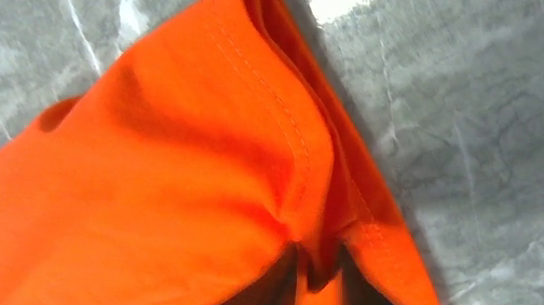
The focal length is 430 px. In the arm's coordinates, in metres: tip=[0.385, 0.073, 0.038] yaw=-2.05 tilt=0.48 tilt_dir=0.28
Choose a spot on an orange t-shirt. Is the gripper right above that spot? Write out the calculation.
Orange t-shirt: pixel (155, 191)
Where the gripper would land: (321, 247)
Gap right in the image ≈ -0.077 m
Gap up in the image ≈ 0.006 m
Image right, in the arm's axes = (cos(yaw), sin(yaw)) = (cos(-2.05), sin(-2.05)) = (-0.461, -0.887)
Image up, in the arm's axes = (-sin(yaw), cos(yaw)) = (0.887, -0.461)
Move = gap right · image right + gap up · image up = -0.077 · (-0.461, -0.887) + 0.006 · (0.887, -0.461) = (0.041, 0.066) m
Goal = tip + move = (0.385, 0.073) + (0.041, 0.066) = (0.426, 0.139) m
Distance to move = √(0.041² + 0.066²) = 0.078 m
Lined up (within 0.02 m)? 0.078 ≥ 0.02, so no
